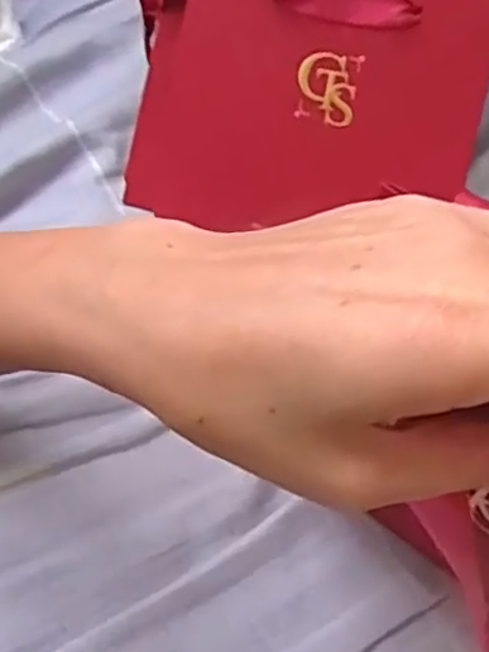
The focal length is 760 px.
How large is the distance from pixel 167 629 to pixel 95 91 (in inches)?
11.35

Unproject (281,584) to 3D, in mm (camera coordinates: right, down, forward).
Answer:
(14, 98, 285)

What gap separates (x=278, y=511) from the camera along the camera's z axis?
0.975ft

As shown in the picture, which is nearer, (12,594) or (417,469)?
(417,469)

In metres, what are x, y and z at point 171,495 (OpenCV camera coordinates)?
(-0.029, 0.069, 0.303)

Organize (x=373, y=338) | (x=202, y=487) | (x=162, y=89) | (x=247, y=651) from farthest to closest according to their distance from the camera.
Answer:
1. (x=162, y=89)
2. (x=202, y=487)
3. (x=247, y=651)
4. (x=373, y=338)

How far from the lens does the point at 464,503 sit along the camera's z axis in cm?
22.3

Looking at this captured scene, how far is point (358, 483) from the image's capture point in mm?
165

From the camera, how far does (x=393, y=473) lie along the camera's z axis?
0.551 ft

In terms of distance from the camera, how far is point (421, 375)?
14.4 cm

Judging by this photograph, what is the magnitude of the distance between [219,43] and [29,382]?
18.1 cm

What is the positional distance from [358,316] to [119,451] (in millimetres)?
189

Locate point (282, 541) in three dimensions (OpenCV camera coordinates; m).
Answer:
(0.015, 0.084, 0.292)

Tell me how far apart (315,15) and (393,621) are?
9.99 inches

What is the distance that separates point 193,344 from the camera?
0.16m

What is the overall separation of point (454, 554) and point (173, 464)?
12.9 centimetres

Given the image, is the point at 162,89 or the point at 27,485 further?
the point at 162,89

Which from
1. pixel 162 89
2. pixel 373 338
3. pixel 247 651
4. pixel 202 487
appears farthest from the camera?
pixel 162 89

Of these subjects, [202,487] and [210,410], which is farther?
[202,487]

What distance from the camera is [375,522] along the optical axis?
0.30 m

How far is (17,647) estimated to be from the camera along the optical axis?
272 millimetres

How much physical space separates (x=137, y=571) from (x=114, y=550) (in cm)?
1.3

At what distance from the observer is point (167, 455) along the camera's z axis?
0.31 m
